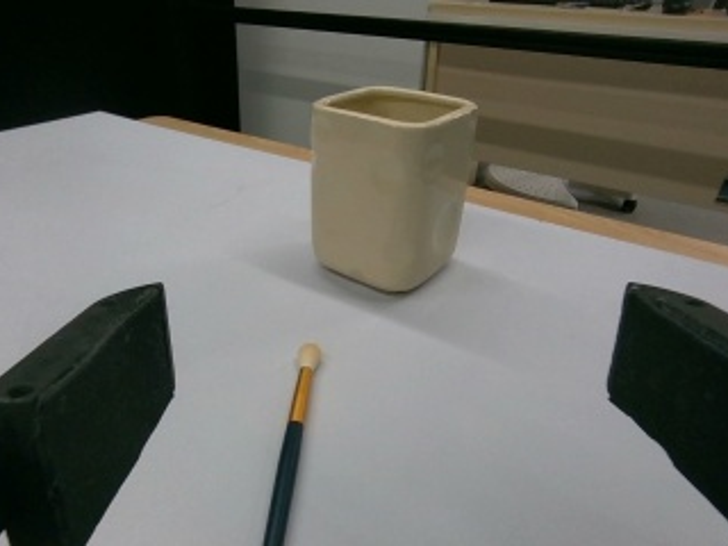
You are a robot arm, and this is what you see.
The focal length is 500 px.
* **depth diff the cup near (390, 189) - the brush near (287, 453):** 7 cm
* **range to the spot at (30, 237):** 35 cm
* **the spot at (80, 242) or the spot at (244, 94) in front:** The spot at (80, 242)
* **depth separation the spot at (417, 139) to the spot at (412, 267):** 4 cm
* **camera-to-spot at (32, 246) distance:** 34 cm
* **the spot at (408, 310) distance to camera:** 30 cm
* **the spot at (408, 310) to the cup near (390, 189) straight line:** 7 cm
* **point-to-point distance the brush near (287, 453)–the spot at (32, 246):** 26 cm
